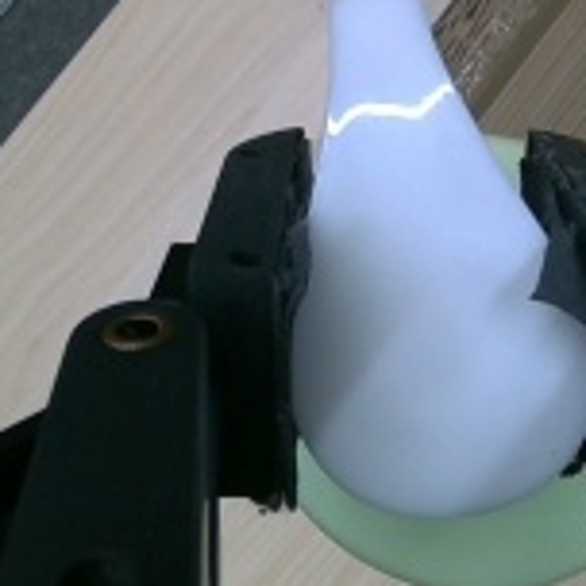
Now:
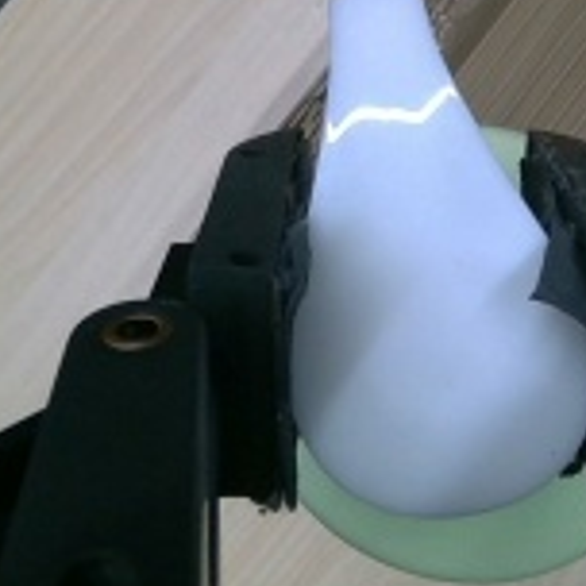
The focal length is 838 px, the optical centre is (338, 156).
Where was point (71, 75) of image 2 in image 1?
[144, 107]
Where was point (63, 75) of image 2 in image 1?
[137, 107]
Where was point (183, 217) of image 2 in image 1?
hidden
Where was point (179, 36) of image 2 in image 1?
[240, 71]
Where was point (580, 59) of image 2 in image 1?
out of view
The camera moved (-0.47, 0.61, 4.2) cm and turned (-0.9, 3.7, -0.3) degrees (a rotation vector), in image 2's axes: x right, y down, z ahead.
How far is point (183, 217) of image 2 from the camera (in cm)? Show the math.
Match in image 1: hidden, so can't triangulate
Depth by eye ≈ 42.3 cm
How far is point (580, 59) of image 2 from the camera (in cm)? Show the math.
Match in image 1: out of view, so can't triangulate
Depth by eye ≈ 40.4 cm
